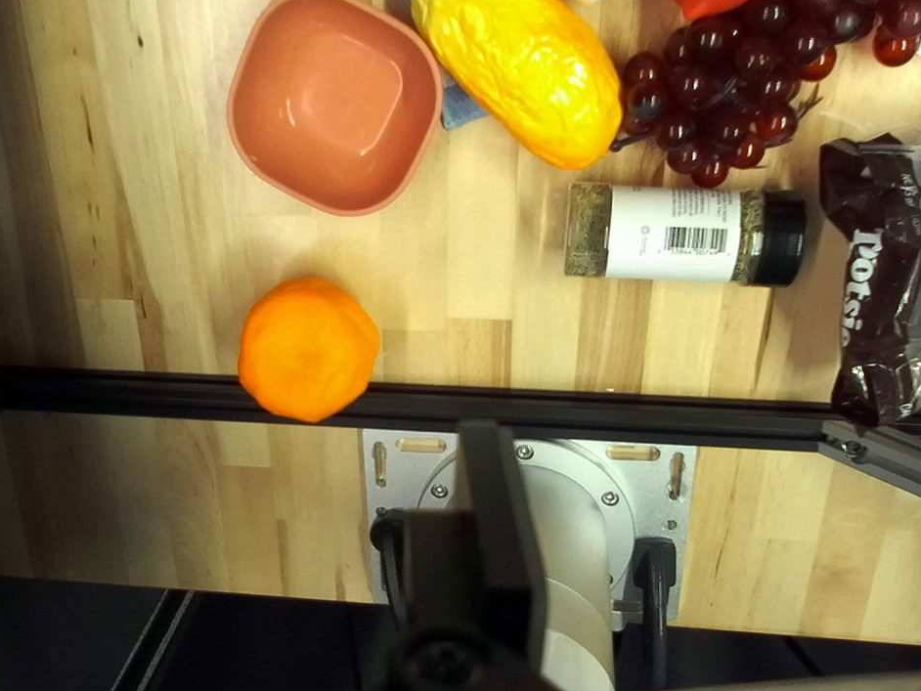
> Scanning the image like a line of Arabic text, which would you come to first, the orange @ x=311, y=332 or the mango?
the mango
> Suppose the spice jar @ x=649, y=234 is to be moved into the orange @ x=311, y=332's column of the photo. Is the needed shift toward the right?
no
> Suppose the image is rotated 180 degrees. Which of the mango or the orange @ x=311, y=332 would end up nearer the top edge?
the orange
